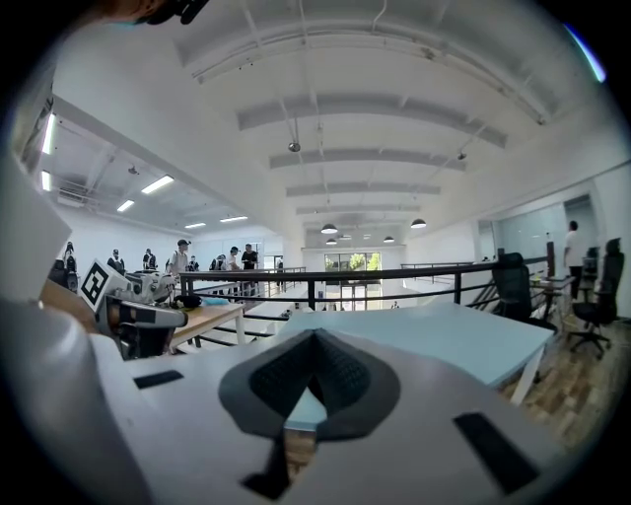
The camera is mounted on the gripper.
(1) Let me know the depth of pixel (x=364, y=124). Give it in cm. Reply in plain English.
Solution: From the lens, pixel (x=364, y=124) is about 232.3 centimeters away.
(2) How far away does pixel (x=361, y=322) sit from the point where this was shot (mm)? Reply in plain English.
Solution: The camera sees pixel (x=361, y=322) at a depth of 802 millimeters.
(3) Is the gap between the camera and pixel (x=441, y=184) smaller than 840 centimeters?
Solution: Yes.
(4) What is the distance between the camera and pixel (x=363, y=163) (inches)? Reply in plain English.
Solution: In camera coordinates, pixel (x=363, y=163) has a depth of 141.0 inches.
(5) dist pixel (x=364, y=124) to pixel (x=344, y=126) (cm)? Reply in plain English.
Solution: distance from pixel (x=364, y=124) to pixel (x=344, y=126) is roughly 39.5 centimeters
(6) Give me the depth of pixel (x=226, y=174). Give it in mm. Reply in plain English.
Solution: Along the camera's viewing axis, pixel (x=226, y=174) is 2034 millimeters out.
